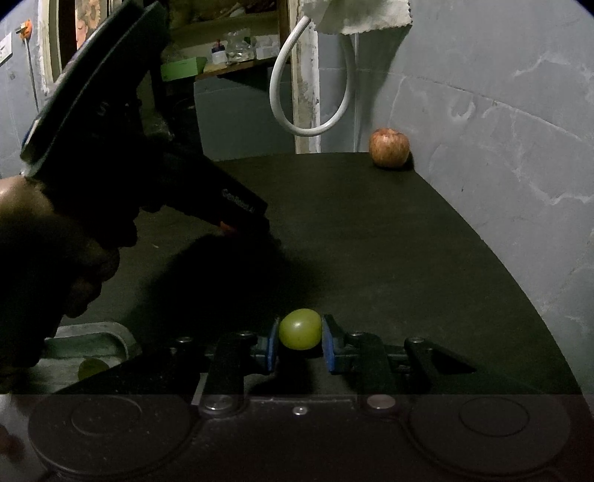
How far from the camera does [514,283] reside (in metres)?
0.200

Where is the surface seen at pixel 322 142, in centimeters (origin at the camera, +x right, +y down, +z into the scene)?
(5.6, -29.4, 68.3)

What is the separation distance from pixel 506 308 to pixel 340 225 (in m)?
0.177

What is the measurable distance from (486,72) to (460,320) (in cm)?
24.3

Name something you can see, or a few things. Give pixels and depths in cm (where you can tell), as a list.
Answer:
- grey wall [501, 167]: 20.8 cm
- cluttered shelf [230, 56]: 148.0 cm
- small green fruit [300, 334]: 14.0 cm
- looped white cable [308, 93]

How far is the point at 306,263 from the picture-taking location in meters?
0.233

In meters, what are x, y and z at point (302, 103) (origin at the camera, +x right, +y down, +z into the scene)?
(0.004, -0.382, 0.623)

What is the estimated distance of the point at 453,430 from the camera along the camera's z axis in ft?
0.136

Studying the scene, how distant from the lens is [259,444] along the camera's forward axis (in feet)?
0.142

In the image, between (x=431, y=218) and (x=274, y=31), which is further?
(x=274, y=31)

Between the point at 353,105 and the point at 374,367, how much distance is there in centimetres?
66.5

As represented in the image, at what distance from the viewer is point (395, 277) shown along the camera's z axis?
0.712 ft

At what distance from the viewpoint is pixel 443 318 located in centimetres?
18.2

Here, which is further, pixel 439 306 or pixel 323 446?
pixel 439 306

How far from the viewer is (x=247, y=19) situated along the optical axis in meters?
1.327

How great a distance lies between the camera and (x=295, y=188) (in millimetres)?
340

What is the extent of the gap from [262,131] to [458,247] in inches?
37.18
